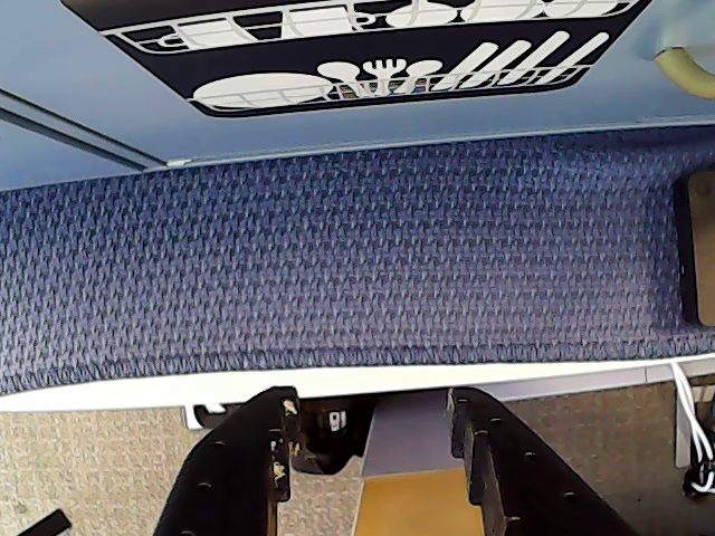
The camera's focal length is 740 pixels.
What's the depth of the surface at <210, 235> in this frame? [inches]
I'd say 11 in.
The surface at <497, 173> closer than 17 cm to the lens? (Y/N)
N
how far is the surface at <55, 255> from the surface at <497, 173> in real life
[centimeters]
It comes to 17 cm.
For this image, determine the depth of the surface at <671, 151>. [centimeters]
Around 27 cm.
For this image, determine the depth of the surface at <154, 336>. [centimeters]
It's roughly 28 cm from the lens.
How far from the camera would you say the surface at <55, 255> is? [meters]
It's about 0.28 m away.
